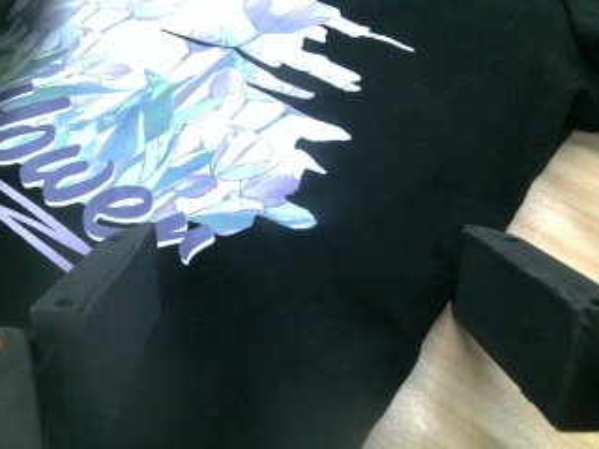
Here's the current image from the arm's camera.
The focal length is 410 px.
range delta the T-shirt at x=399, y=113 minus the surface at x=115, y=272:
7 centimeters
the surface at x=212, y=317 camera distance:
9 centimeters
the surface at x=304, y=19 distance from lens:
16 centimeters
distance camera to the surface at x=111, y=406:
7 centimeters
the T-shirt at x=399, y=113 to the surface at x=122, y=137 straight line:
9 centimeters
